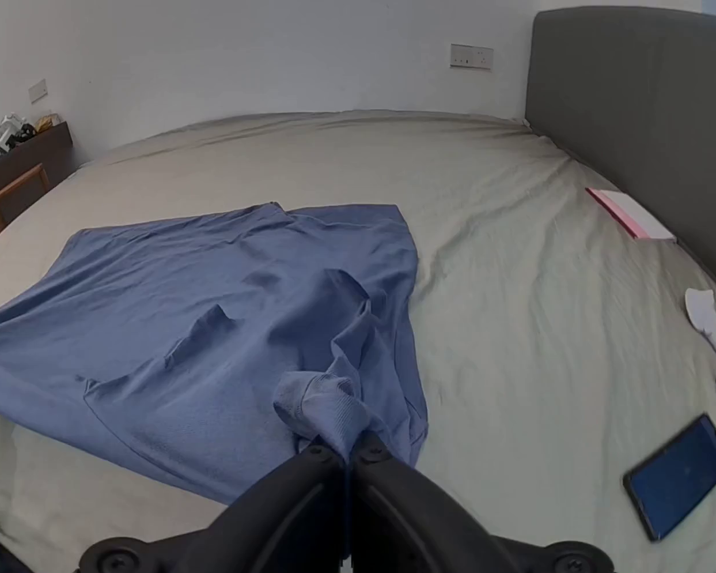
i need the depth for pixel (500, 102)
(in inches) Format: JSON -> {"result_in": 45.4}
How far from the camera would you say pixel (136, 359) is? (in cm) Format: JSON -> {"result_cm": 27.7}
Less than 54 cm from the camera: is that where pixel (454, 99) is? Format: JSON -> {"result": false}
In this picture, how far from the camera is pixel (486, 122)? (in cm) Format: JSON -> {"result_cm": 109.8}
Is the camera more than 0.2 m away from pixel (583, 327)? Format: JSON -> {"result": true}
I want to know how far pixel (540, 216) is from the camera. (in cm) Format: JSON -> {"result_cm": 52.1}
